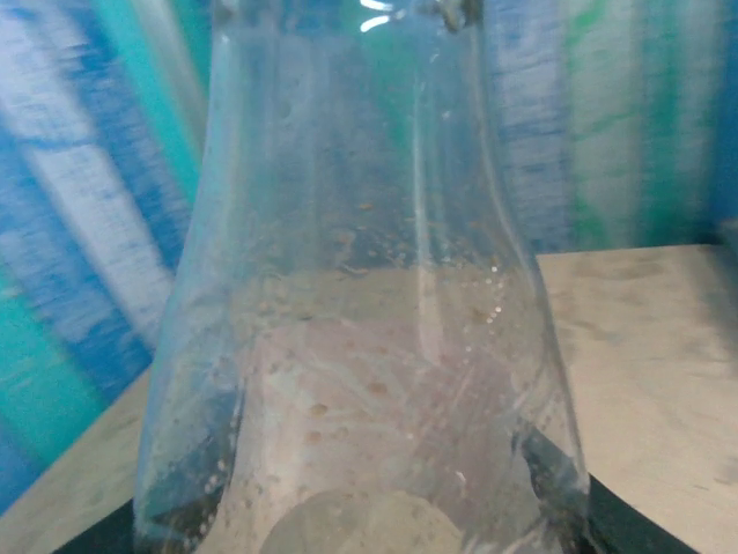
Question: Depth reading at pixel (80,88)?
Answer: Approx. 585 millimeters.

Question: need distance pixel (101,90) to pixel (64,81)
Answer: Approx. 50 millimeters.

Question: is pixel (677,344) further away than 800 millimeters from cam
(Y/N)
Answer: N.

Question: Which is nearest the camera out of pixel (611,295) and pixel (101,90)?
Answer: Pixel (611,295).

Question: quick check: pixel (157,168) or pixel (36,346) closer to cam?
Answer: Pixel (36,346).

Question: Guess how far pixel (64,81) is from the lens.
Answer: Approx. 565 millimeters.

